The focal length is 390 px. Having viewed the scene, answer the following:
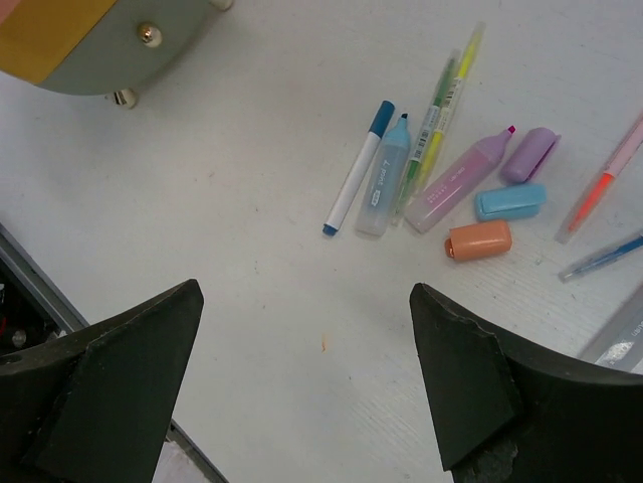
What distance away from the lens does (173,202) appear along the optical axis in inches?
15.87

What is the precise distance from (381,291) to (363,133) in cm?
13.8

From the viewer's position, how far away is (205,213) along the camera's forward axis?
0.386 metres

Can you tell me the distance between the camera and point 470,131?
1.018 feet

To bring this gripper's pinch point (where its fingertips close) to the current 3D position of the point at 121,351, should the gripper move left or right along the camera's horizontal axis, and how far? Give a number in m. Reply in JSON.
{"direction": "left", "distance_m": 0.041}

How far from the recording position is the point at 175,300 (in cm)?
12.5

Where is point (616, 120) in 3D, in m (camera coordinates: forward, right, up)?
(0.276, 0.209, 0.090)

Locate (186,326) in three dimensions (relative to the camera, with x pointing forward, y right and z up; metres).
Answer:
(0.136, -0.047, -0.027)

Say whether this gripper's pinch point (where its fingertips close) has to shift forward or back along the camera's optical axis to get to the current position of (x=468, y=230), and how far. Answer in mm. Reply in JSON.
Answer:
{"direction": "forward", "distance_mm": 132}

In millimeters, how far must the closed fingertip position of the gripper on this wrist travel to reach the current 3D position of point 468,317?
63

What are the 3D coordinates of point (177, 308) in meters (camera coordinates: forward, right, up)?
(0.127, -0.047, -0.020)

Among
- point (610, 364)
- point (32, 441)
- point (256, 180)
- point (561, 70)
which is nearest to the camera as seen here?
point (32, 441)

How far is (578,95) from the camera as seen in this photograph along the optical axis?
0.287m

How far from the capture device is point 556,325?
0.266m

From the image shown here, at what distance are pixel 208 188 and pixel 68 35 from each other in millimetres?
173

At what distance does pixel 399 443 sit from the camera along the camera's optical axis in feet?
0.941

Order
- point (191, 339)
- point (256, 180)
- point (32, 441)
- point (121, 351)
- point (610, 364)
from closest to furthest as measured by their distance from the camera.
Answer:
point (32, 441), point (121, 351), point (191, 339), point (610, 364), point (256, 180)

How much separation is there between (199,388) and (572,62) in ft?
1.326

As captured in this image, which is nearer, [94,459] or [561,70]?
[94,459]

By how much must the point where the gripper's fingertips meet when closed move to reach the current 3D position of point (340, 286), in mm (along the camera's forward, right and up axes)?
(175, 21, -15)

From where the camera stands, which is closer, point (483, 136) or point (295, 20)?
point (483, 136)

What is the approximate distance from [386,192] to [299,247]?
8.8 centimetres

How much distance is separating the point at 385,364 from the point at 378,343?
0.017 m

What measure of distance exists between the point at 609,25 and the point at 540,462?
1.137 feet

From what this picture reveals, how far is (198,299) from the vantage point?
0.496ft

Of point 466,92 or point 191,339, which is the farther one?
point 466,92

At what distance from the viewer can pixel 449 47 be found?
329 millimetres
